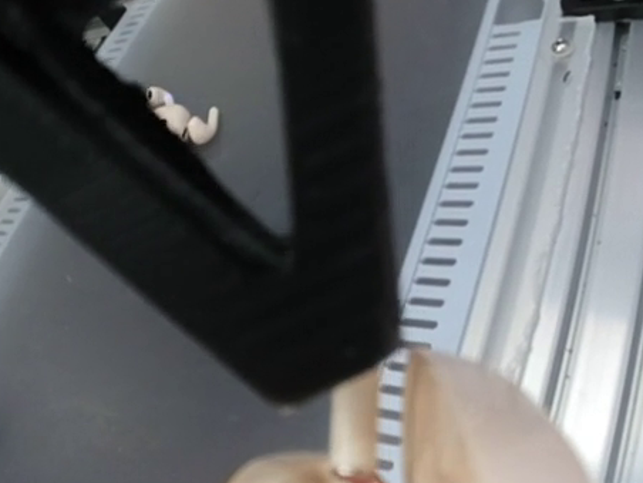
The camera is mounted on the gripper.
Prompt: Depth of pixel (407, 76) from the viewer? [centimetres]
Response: 42.1cm

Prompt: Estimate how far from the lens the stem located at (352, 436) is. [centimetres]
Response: 9.0cm

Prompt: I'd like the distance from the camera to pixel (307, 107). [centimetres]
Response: 6.9cm

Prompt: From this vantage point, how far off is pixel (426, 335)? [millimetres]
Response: 317mm

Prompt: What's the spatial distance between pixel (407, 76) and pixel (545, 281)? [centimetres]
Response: 16.9cm

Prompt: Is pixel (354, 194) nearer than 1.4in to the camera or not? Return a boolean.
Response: false

